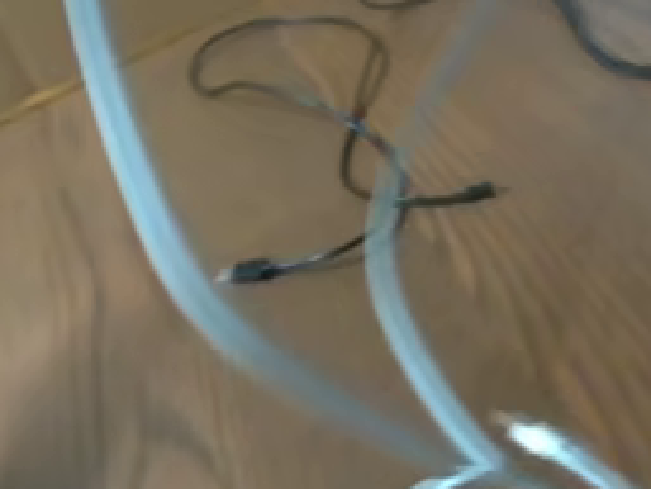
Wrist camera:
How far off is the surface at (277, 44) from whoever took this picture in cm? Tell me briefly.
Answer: About 82.1 cm from the camera.
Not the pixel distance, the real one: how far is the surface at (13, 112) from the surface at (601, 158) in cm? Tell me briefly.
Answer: ~61.5 cm
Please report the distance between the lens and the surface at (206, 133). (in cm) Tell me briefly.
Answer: The surface at (206, 133) sits about 74.4 cm away.
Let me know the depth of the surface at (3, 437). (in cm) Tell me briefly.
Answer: That's 54.6 cm.
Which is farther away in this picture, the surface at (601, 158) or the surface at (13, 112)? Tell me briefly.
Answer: The surface at (13, 112) is more distant.
